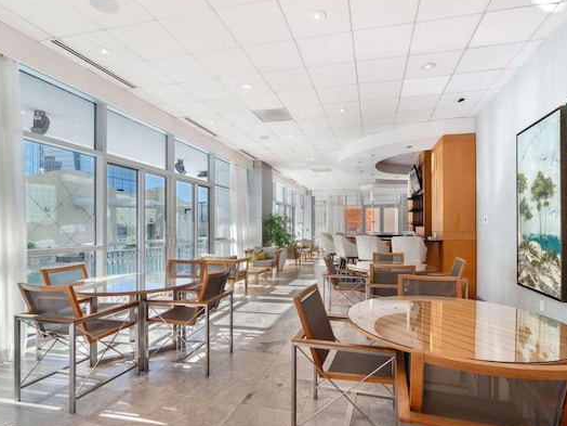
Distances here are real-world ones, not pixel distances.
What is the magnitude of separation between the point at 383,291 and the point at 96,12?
4064mm

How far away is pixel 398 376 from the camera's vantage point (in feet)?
4.81

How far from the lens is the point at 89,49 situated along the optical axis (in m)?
3.72

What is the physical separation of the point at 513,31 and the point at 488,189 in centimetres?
250

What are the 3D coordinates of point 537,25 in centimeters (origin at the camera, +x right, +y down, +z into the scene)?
(250, -184, 308)

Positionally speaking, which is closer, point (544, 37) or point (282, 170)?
point (544, 37)

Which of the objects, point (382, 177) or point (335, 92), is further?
point (382, 177)

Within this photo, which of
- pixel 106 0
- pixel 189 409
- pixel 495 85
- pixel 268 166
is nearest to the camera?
pixel 189 409

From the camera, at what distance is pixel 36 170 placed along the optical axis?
3968 millimetres

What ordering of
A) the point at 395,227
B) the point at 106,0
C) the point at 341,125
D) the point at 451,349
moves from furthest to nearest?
the point at 395,227
the point at 341,125
the point at 106,0
the point at 451,349

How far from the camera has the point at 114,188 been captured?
518cm

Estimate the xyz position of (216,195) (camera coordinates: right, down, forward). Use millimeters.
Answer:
(-1730, -448, 8513)

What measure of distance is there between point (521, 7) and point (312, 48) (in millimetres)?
1964

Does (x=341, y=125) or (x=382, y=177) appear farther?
(x=382, y=177)

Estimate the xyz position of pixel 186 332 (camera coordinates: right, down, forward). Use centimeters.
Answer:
(-119, 148, 399)

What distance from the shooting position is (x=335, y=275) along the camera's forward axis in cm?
419

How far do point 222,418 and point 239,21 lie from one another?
3371mm

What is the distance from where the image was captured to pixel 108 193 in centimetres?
504

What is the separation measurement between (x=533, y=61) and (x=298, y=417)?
445 cm

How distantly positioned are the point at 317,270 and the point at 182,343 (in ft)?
21.0

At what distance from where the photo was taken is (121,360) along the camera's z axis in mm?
3149

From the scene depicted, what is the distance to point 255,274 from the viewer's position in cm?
739

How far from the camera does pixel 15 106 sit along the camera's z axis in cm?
341
